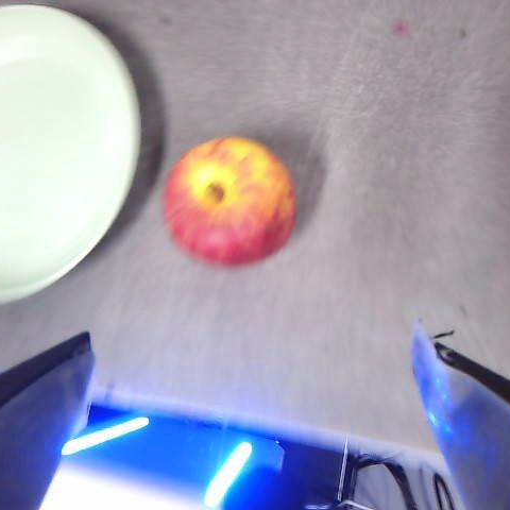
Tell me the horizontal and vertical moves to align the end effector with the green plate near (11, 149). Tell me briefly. Approximately 0.179 m to the left and 0.016 m up.
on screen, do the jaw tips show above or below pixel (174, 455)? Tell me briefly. The jaw tips appear above pixel (174, 455) in the shot.
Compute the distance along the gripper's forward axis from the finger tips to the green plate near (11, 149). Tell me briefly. Something like 0.241 m.
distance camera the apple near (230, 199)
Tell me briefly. It's roughly 0.251 m from the lens.
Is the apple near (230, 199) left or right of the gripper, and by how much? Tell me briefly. My estimate is 0.014 m to the left.
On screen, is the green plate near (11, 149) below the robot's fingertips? No.
